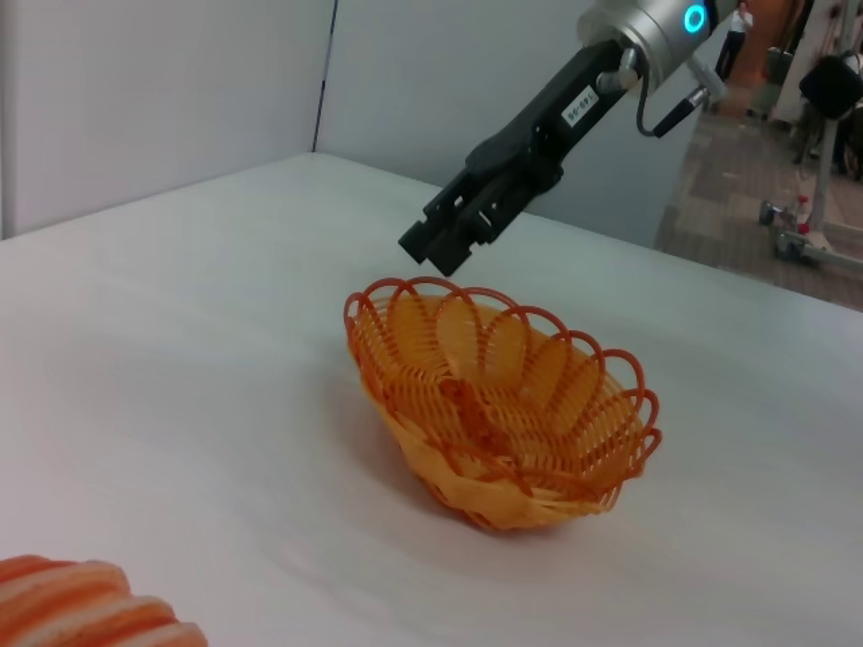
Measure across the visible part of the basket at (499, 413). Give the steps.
Real size ≈ 13.8 cm
Edge pixels: (347, 336), (631, 478)
Size in pixels = sqrt((631 - 347)^2 + (478 - 336)^2) = 318 px
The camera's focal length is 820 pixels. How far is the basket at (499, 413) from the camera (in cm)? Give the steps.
Distance = focal length * real size / size in pixels = 820 * 13.8 / 318 = 35.6 cm
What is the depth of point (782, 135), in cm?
391.0
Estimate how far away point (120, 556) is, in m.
0.281
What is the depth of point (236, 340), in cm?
43.6
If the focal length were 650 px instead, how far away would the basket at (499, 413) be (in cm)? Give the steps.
Distance = focal length * real size / size in pixels = 650 * 13.8 / 318 = 28.2 cm
